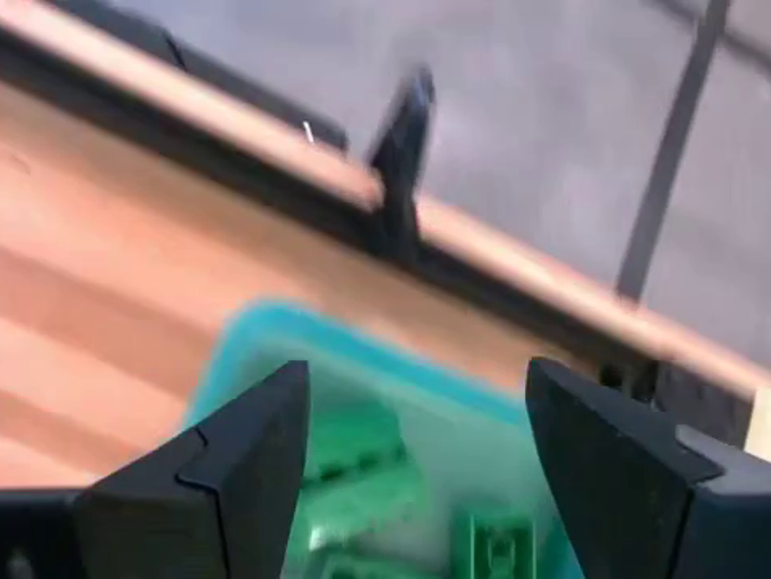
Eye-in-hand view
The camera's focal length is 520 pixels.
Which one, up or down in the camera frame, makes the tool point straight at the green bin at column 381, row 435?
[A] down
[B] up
[A] down
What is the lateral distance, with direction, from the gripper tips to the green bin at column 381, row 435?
0.8 centimeters to the left
